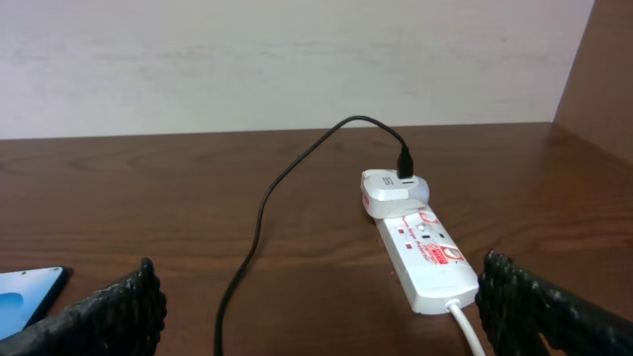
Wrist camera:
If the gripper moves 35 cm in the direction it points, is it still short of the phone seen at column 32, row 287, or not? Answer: No.
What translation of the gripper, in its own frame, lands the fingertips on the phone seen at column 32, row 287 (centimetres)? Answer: Left: 25.5 cm, down: 13.9 cm and forward: 14.6 cm.
